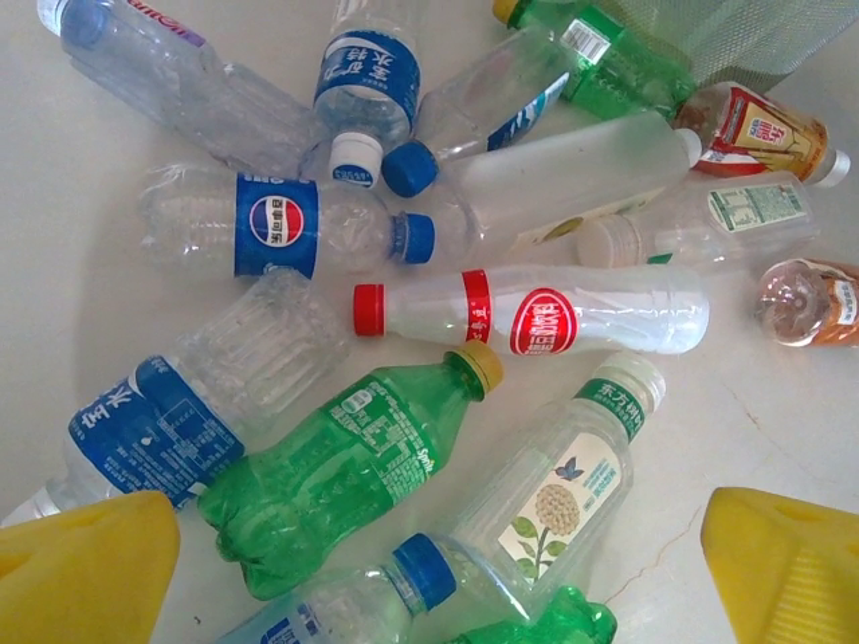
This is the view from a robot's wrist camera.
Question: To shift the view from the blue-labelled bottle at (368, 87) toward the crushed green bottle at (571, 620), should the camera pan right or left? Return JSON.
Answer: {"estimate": "right"}

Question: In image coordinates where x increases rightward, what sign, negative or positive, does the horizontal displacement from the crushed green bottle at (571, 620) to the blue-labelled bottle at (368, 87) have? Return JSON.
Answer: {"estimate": "negative"}

